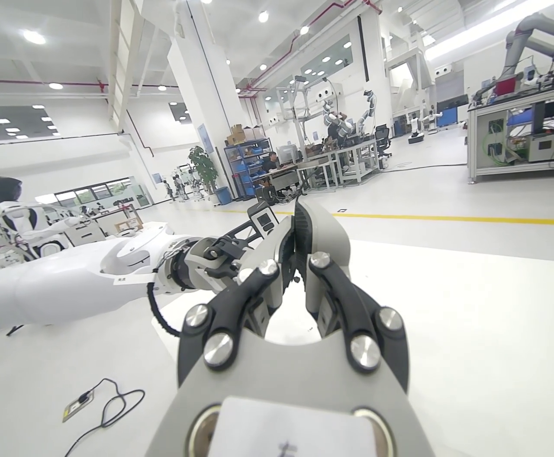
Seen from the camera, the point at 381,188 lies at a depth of 334 centimetres.
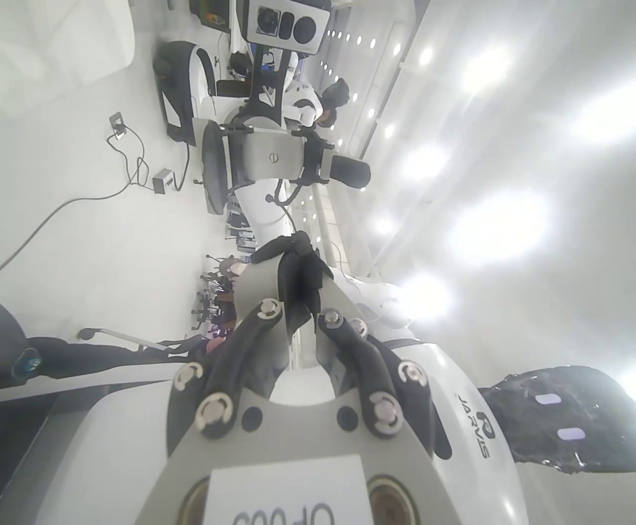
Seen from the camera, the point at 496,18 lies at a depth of 340 centimetres.
